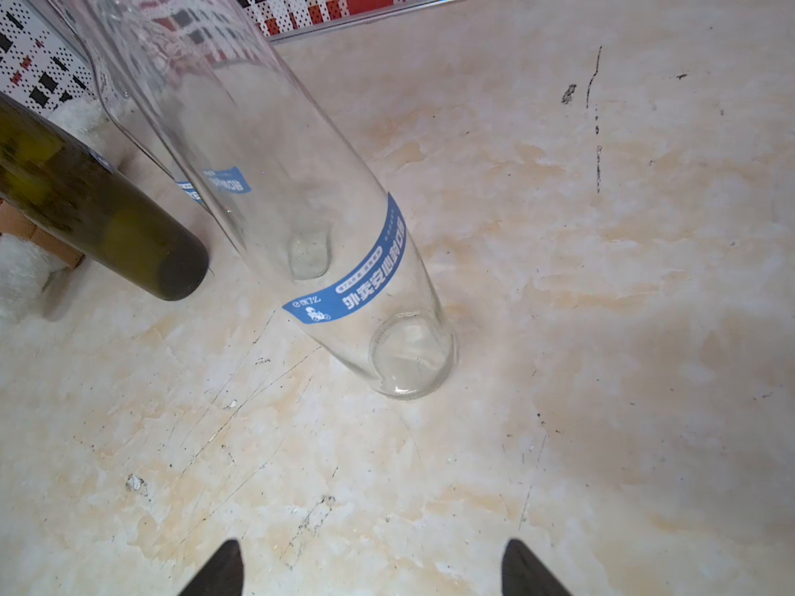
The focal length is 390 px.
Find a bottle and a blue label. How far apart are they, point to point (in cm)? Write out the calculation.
Bottle: at (49, 176), depth ≈ 30.3 cm
Blue label: at (352, 292), depth ≈ 17.8 cm
Difference across the image ≈ 26.0 cm
Depth difference = 30.3 − 17.8 = 12.5 cm
Total distance = √(difference across the image² + depth difference²) = √(26.0² + 12.5²) = 28.8 cm
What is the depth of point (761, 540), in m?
0.203
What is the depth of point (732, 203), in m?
0.261
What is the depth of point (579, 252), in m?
0.289
